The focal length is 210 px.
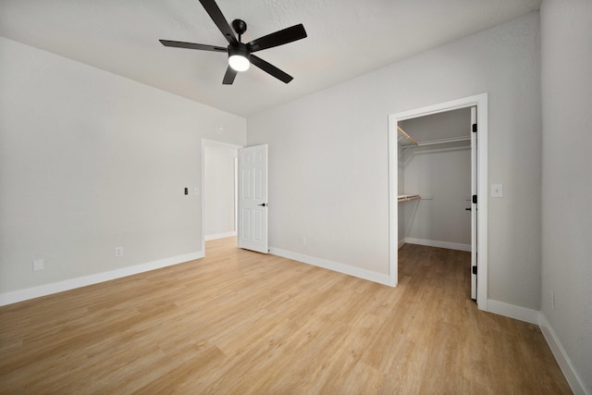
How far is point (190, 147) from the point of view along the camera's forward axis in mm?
3773

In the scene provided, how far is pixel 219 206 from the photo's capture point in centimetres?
584

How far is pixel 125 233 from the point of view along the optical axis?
310 centimetres

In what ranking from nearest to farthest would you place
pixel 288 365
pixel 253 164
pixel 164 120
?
1. pixel 288 365
2. pixel 164 120
3. pixel 253 164

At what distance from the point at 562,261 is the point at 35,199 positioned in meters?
4.90

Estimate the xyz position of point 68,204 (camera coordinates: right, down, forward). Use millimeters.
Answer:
(-2826, 92, 2658)

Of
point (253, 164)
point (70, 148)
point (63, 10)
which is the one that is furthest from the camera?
point (253, 164)

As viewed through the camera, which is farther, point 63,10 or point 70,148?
point 70,148

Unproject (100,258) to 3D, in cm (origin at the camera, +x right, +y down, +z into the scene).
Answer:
(-264, 82, 288)

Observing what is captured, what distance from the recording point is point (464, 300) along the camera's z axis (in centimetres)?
234

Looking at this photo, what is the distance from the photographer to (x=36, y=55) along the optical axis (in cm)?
245

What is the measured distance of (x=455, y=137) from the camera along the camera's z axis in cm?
418

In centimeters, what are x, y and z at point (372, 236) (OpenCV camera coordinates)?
(104, 53, 292)

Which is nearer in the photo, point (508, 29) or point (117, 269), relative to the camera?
point (508, 29)

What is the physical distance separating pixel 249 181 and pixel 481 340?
396 centimetres

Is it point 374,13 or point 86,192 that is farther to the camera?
point 86,192

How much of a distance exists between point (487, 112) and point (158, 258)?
4.65 meters

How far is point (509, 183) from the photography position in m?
2.03

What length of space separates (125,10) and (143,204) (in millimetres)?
2394

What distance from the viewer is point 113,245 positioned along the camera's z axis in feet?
9.82

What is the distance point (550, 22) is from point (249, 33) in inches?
98.1

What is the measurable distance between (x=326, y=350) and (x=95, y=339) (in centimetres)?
188

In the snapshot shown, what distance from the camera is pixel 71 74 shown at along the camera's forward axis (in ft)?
8.75
